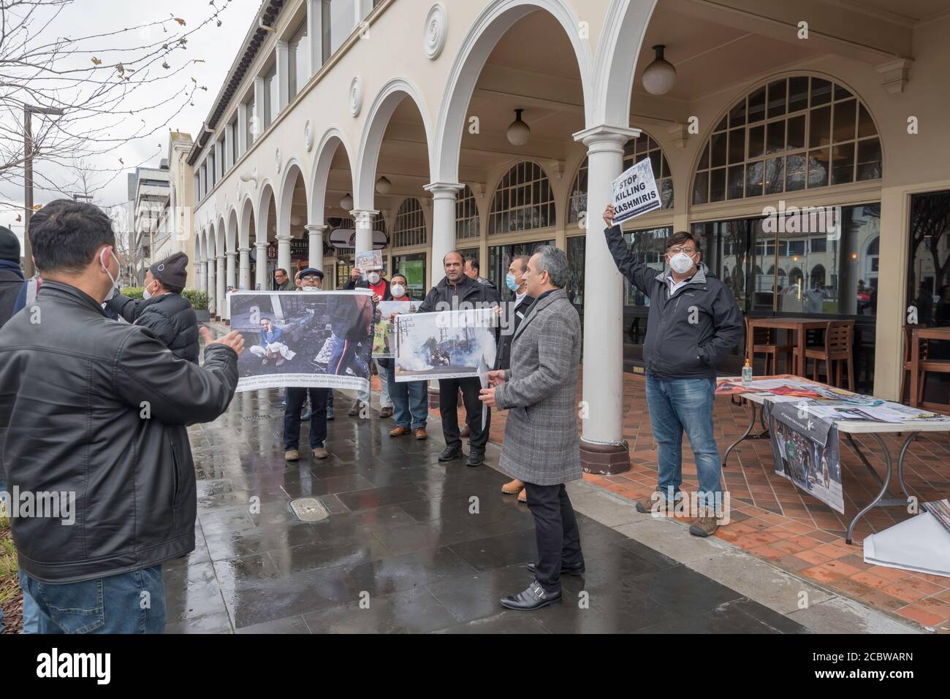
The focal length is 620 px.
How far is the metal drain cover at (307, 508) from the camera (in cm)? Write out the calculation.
Edges: (292, 511), (326, 508)
True size ≈ 26.2 cm
Size in pixels = √((326 - 292)² + (511 - 508)²) = 34 px
Distance from the camera = focal length · true size / size in pixels = 620 · 26.2 / 34 = 477.8 cm
